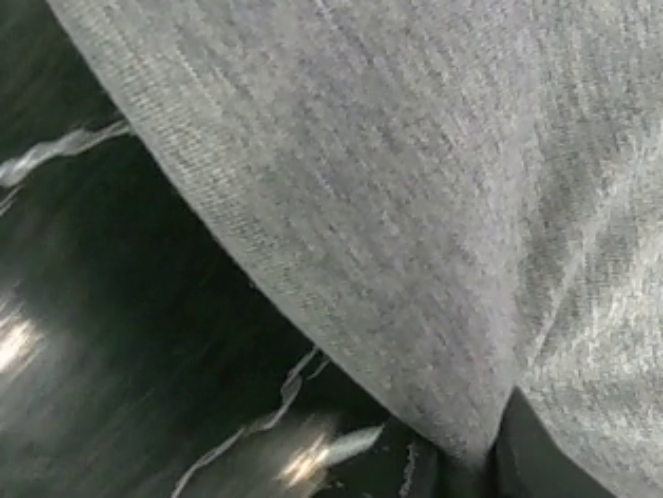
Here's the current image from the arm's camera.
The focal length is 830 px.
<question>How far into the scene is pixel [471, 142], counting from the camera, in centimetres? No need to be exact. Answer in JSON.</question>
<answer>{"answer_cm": 12}</answer>
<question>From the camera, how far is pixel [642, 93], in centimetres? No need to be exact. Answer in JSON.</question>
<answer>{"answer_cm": 13}</answer>
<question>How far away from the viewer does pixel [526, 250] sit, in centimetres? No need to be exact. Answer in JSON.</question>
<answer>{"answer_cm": 13}</answer>
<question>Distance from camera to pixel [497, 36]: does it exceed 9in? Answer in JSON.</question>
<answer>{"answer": false}</answer>
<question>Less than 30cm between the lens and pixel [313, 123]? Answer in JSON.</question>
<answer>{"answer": true}</answer>
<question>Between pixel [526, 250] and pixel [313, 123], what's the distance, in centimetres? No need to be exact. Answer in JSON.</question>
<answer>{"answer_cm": 4}</answer>
